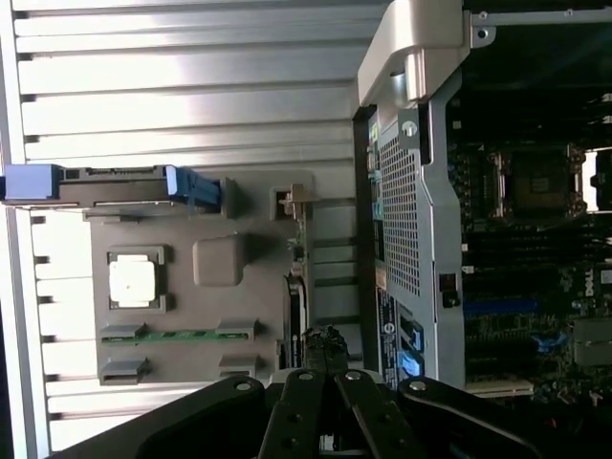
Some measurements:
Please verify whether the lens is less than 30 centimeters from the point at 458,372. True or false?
true

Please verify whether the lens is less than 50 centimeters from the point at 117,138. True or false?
true

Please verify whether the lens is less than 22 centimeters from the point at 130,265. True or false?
false

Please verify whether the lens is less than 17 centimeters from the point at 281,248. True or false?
false

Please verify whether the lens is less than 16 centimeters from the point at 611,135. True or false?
false

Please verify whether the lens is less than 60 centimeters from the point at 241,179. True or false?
true

